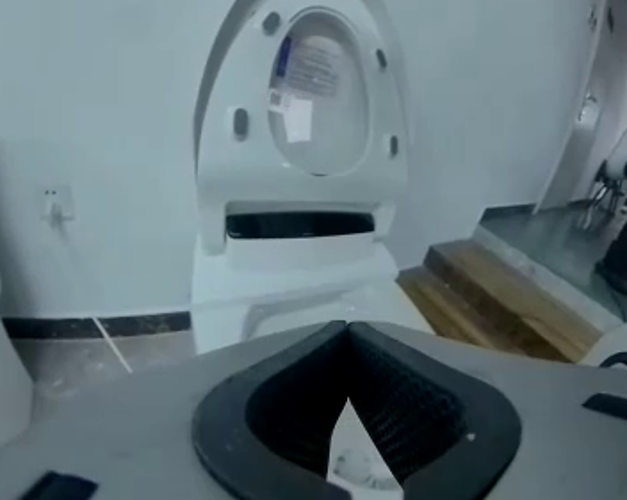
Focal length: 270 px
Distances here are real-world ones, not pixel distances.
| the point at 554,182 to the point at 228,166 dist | 2249 millimetres. |
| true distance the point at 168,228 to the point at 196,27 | 452 millimetres. |
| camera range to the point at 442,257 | 1126 millimetres. |
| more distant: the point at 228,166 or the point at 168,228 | The point at 168,228. |
